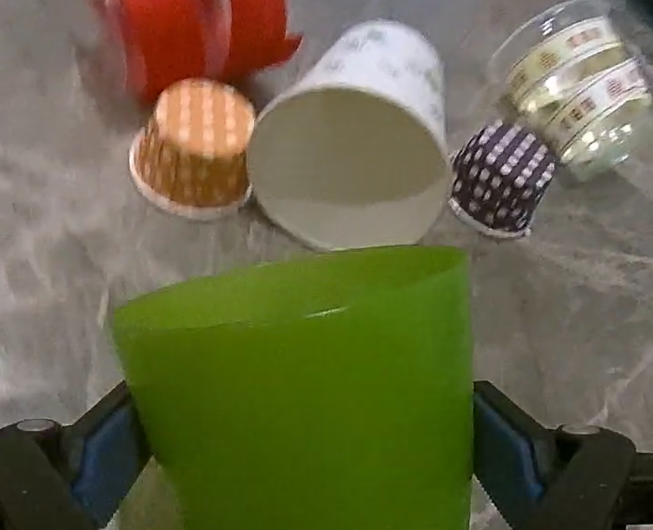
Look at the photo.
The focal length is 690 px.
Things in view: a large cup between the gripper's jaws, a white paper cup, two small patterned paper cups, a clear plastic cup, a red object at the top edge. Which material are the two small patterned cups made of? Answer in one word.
Paper
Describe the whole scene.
A gripper with dark jaws is around a green cup above a grey marbled surface. Beyond it are a white paper cup on its side, an orange and a dark purple patterned paper cup, and a clear cup with printed bands. Something red sits at the top edge.
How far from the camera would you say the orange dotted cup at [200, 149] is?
Approximately 23.5 cm
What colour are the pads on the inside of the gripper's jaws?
Dark blue
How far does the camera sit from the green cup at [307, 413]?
Approximately 11.1 cm
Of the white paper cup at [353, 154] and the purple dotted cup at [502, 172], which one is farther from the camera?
The purple dotted cup
